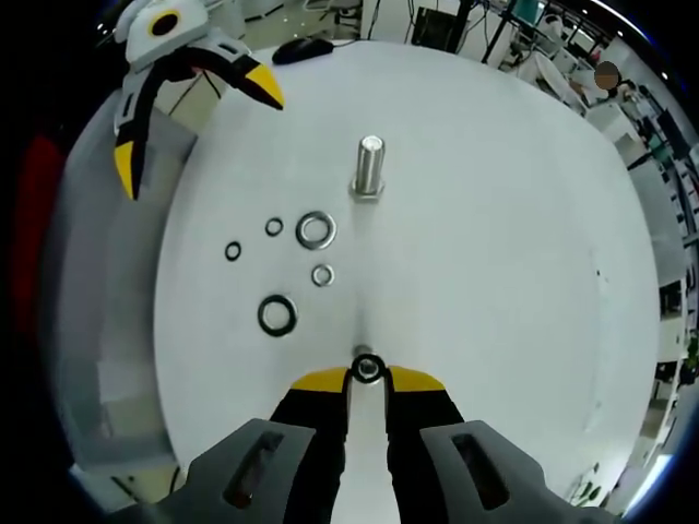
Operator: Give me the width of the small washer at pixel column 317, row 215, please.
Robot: 0.036 m.
